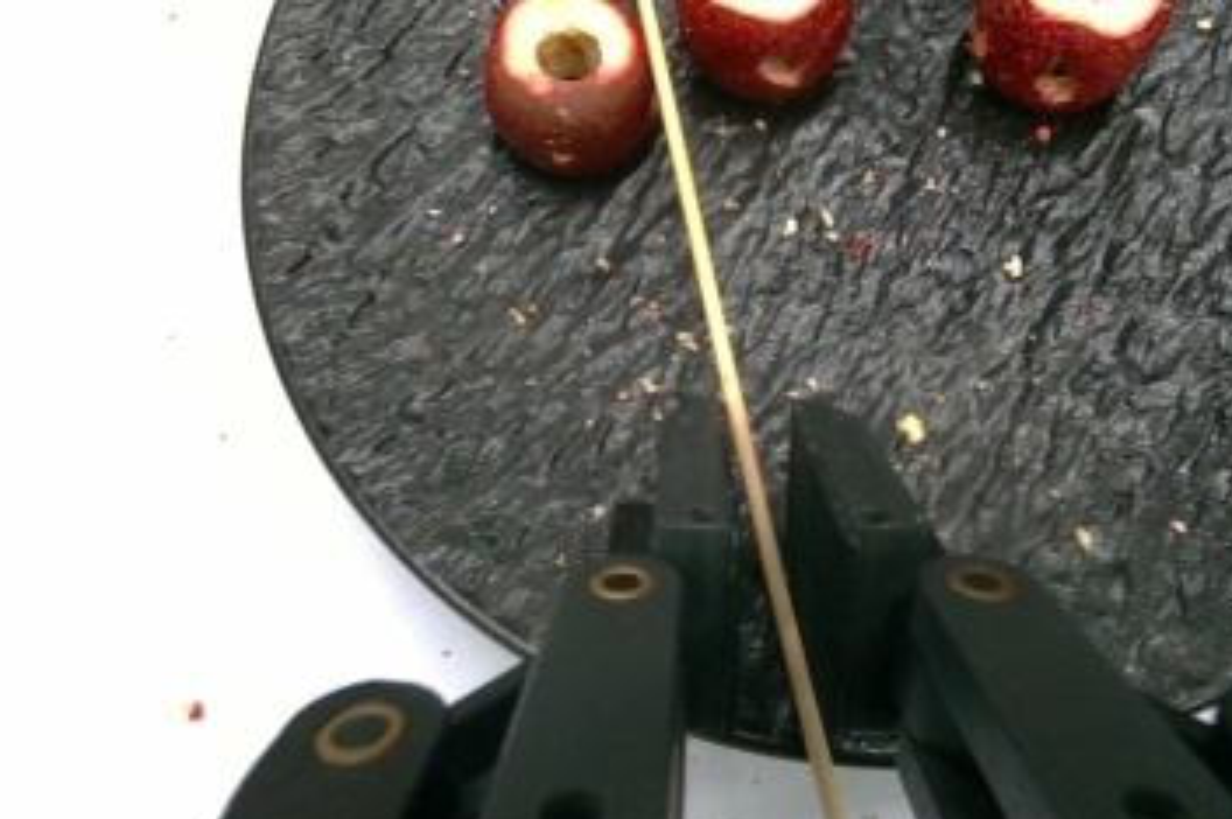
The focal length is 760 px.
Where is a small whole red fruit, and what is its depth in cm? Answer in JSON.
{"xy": [568, 78], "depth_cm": 12.1}
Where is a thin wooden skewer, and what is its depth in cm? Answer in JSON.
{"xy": [817, 743], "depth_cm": 8.3}
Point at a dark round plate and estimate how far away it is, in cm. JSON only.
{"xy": [1160, 390], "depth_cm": 11.9}
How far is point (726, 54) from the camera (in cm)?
12.8
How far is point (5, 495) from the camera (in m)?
0.140
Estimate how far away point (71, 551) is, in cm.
13.6
